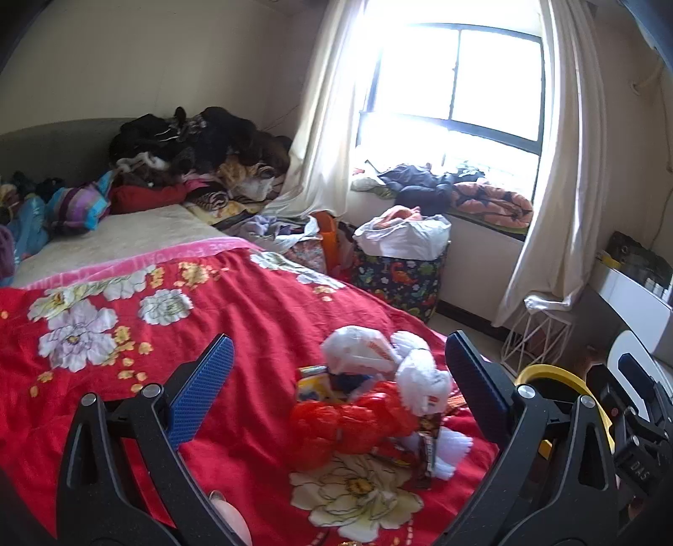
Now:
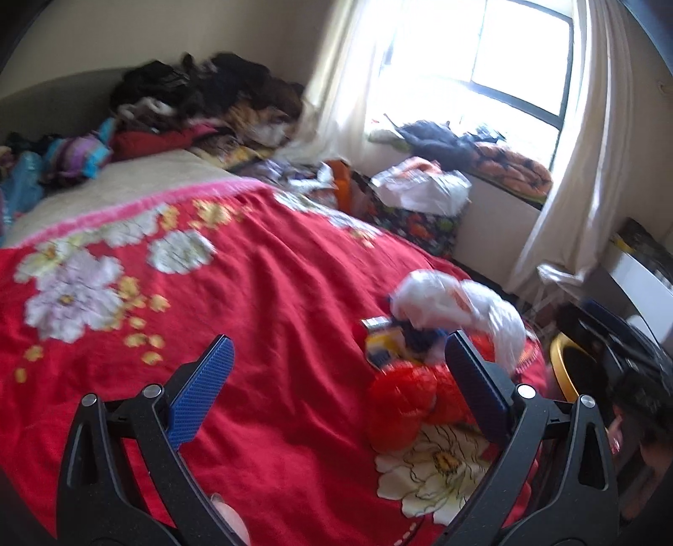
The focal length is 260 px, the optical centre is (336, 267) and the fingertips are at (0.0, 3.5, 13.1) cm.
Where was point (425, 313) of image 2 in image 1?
[343, 361]
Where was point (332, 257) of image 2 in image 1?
[289, 313]
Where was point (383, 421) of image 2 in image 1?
[297, 445]
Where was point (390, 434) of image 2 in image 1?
[301, 456]
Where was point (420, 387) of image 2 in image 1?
[322, 421]
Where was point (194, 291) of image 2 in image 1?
[173, 340]
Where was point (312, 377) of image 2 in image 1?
[251, 410]
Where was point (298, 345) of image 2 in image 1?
[244, 386]
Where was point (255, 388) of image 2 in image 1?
[209, 415]
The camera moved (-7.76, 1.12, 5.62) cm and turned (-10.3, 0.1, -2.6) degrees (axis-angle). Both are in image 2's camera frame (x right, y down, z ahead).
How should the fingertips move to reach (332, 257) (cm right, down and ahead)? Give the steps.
In image 1: (289, 313)
Lens distortion: small
Corrected for the turn = (289, 313) rotated by (10.3, -0.1, 2.6) degrees = (288, 264)
Parallax in x = 288 - 332 = -44 px
Pixels from centre = 288 - 336 = -48 px
Depth = (focal length × move right - pixels from centre × move ahead) / parallax = (260 × (-7.76) - (-48) × 5.62) / (-44) = (-2017.6 - (-269.76)) / (-44) = -1747.84 / (-44) = 39.7 cm
Right of the camera ≈ -0.5 cm
Down from the camera ≈ -1.4 cm
From the fingertips = (right, down, depth) - fingertips = (-0.5, -1.4, 39.7) - (0.0, 3.5, 13.1) = (-0.5, -4.9, 26.6) cm
If I closed now, would that point be between the fingertips? no
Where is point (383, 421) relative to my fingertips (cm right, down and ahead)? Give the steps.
In image 1: (297, 445)
Lens distortion: too large to triangulate
Depth by eye ≈ 16.1 cm
Right of the camera ≈ 3.4 cm
Down from the camera ≈ 11.1 cm
From the fingertips = (right, down, depth) - fingertips = (3.4, 11.1, 16.1) - (0.0, 3.5, 13.1) = (3.4, 7.6, 3.0) cm
If I closed now, would that point be between the fingertips? no
